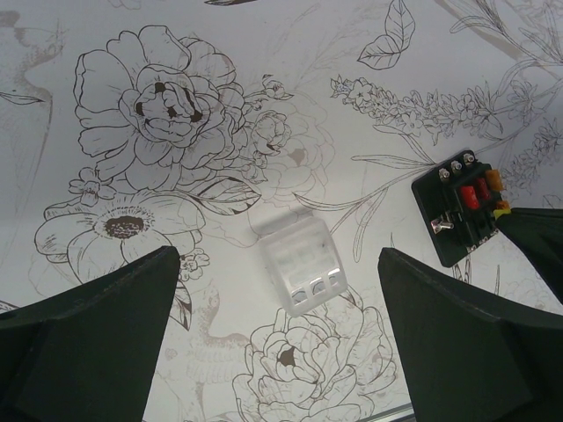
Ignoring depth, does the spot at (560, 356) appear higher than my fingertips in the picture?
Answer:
no
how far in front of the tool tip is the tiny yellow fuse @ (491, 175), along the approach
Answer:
4.8 inches
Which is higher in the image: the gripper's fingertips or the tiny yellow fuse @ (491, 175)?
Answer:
the tiny yellow fuse @ (491, 175)
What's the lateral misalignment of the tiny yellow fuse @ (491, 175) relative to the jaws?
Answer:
right by 7.1 inches
